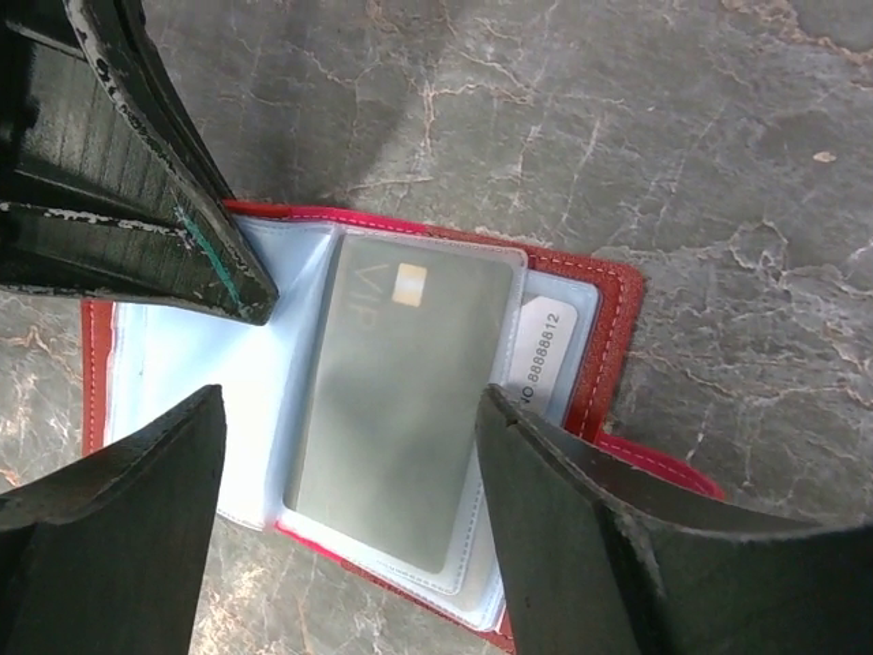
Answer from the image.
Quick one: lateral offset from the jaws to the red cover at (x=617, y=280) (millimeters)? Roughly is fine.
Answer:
right 66mm
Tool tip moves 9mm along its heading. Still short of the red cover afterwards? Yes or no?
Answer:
yes
